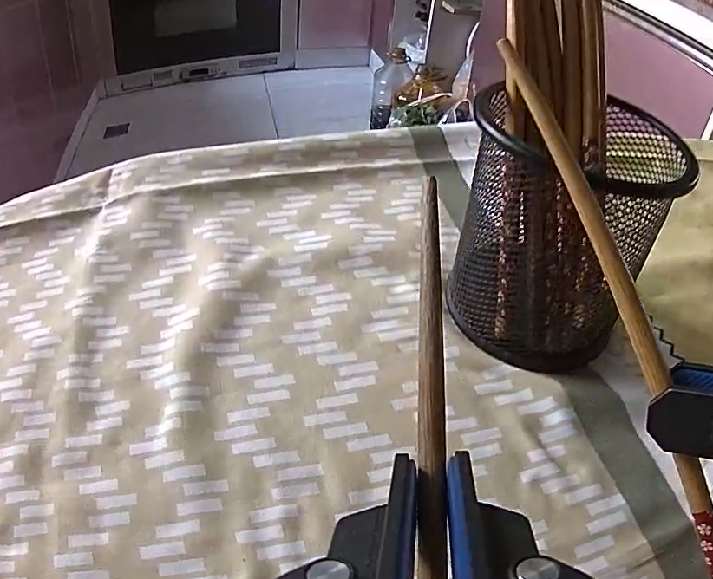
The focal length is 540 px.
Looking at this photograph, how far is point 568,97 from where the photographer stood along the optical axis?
0.665 ft

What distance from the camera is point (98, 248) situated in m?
0.262

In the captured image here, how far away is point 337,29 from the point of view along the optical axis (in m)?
2.276

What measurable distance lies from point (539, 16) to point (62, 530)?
27.5cm

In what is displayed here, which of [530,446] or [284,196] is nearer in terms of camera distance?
[530,446]

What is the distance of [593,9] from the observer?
0.195 metres

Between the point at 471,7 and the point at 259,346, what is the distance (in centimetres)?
165.5

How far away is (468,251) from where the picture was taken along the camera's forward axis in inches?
8.54

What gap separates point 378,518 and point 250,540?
8.7 centimetres

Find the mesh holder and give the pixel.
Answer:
(561, 260)

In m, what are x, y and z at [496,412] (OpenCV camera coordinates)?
(0.055, 0.049, 0.204)

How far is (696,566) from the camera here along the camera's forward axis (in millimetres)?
150

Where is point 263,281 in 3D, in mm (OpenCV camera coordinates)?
(-45, -4, 253)

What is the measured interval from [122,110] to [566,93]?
2.285 metres

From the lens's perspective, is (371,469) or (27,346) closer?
(371,469)

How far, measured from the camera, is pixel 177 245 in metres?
0.270

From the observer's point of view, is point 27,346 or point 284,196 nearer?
point 27,346

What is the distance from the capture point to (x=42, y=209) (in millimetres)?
282
